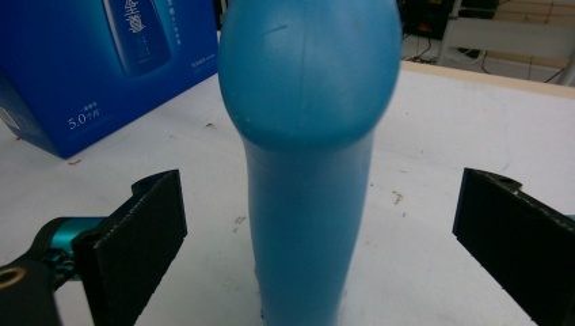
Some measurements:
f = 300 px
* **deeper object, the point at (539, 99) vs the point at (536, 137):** The point at (539, 99)
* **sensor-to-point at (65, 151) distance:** 28.8 cm
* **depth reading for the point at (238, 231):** 22.1 cm
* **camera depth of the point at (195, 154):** 29.4 cm
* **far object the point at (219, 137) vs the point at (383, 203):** The point at (219, 137)
